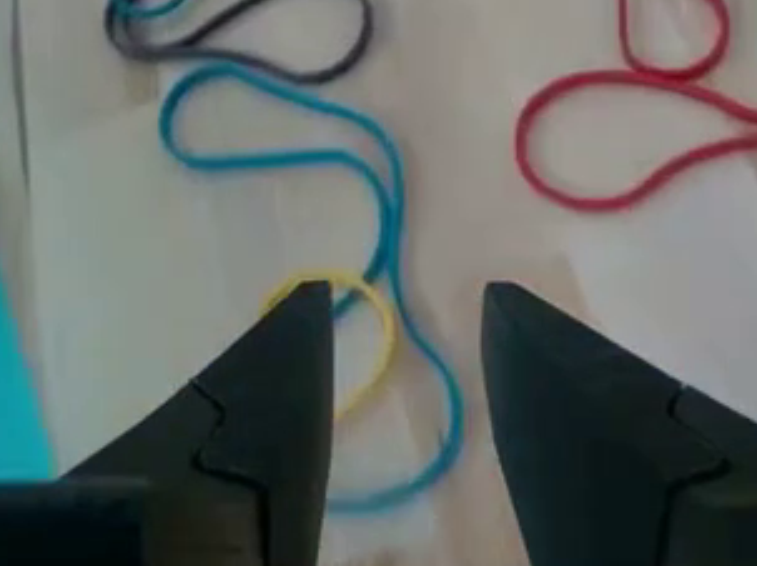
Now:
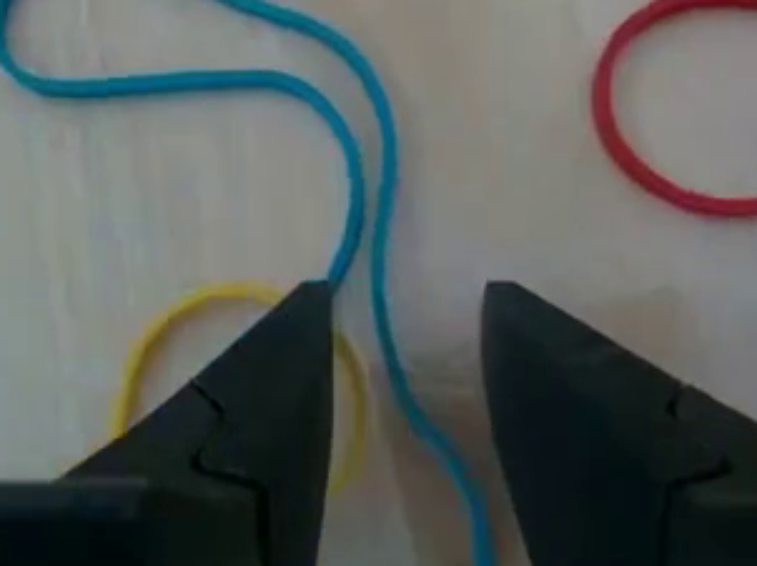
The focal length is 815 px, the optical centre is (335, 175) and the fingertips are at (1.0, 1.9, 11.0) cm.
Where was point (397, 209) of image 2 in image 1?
[406, 218]
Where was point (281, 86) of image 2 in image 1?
[331, 150]
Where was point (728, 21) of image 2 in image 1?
[600, 91]
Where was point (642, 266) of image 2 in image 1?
[548, 243]
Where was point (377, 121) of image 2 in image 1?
[390, 165]
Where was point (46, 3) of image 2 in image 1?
[192, 111]
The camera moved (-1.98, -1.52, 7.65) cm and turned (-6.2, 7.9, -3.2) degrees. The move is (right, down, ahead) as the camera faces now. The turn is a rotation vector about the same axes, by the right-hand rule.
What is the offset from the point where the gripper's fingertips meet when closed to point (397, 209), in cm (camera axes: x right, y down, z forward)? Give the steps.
In image 1: (406, 218)
Lens distortion: small
With the camera's turn undone = (406, 218) rotated by (6.2, -7.9, 3.2) degrees = (293, 130)
Disparity in x = 293 - 397 = -104 px
Pixels from centre = 293 - 335 = -42 px
Depth = (focal length · move right - pixels from centre · move ahead) / disparity = (815 · (-1.98) - (-42) · 7.65) / (-104) = (-1613.7 - (-321.3)) / (-104) = -1292.4 / (-104) = 12.4 cm
Right of the camera = (x - centre x) · depth / focal length = (397 - 335) · 12.4 / 815 = 0.9 cm
Down from the camera = (y - centre y) · depth / focal length = (209 - 175) · 12.4 / 815 = 0.5 cm
From the fingertips = (right, down, depth) - fingertips = (0.9, 0.5, 12.4) - (1.0, 1.9, 11.0) = (-0.1, -1.4, 1.4) cm
Between the fingers? no
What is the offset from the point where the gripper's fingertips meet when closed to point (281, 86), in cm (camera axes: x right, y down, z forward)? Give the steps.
In image 1: (331, 150)
Lens distortion: small
With the camera's turn undone = (331, 150) rotated by (6.2, -7.9, 3.2) degrees = (221, 57)
Disparity in x = 221 - 281 = -60 px
Pixels from centre = 221 - 335 = -114 px
Depth = (focal length · move right - pixels from centre · move ahead) / disparity = (815 · (-1.98) - (-114) · 7.65) / (-60) = (-1613.7 - (-872.1)) / (-60) = -741.6 / (-60) = 12.4 cm
Right of the camera = (x - centre x) · depth / focal length = (281 - 335) · 12.4 / 815 = -0.8 cm
Down from the camera = (y - centre y) · depth / focal length = (86 - 175) · 12.4 / 815 = -1.4 cm
From the fingertips = (right, down, depth) - fingertips = (-0.8, -1.4, 12.4) - (1.0, 1.9, 11.0) = (-1.8, -3.3, 1.4) cm
Between the fingers? no
